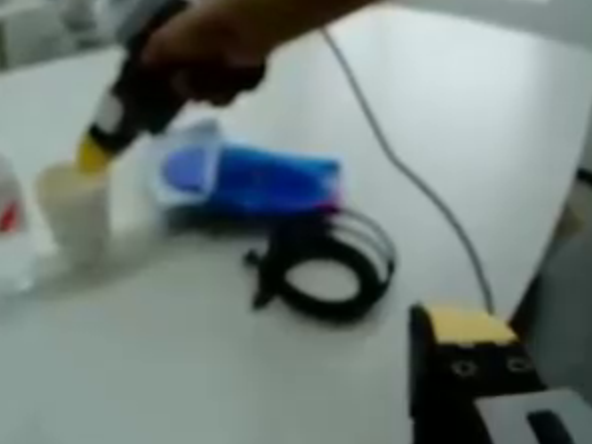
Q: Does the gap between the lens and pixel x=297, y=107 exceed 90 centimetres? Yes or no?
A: no
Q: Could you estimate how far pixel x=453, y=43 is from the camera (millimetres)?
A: approximately 1307 millimetres
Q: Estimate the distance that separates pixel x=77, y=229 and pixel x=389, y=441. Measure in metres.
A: approximately 0.292 metres
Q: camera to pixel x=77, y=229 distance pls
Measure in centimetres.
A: approximately 32.4 centimetres
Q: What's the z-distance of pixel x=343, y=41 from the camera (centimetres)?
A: approximately 122.7 centimetres
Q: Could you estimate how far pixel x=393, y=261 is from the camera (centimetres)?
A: approximately 36.5 centimetres
